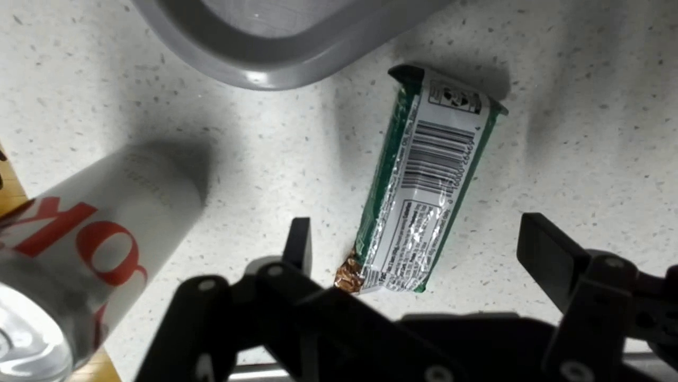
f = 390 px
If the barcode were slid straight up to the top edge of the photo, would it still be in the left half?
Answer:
no
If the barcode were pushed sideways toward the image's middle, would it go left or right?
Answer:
left
